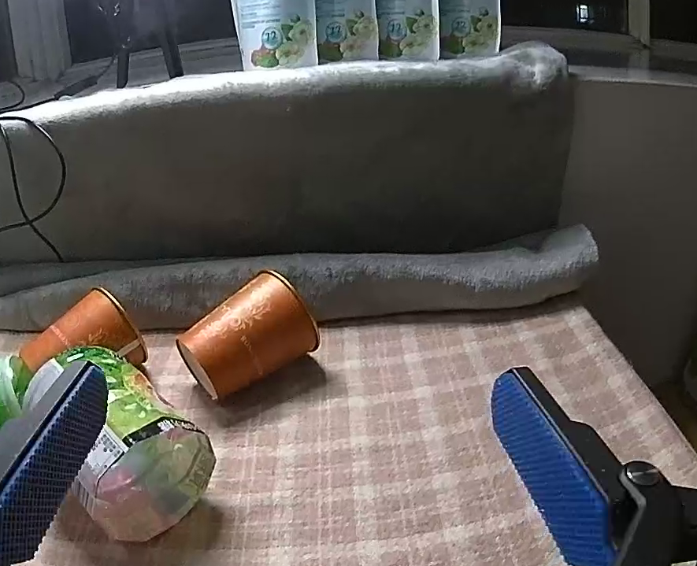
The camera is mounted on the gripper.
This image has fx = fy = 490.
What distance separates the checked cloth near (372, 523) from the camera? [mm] Approx. 246 millimeters
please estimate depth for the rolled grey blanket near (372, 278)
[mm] Approx. 390 millimeters
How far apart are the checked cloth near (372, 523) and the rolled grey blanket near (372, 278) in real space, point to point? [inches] Approx. 7.8 inches
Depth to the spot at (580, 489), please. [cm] Approx. 7.5 centimeters
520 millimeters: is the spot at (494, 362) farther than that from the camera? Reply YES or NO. NO
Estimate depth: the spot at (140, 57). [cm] Approx. 100.1 centimeters
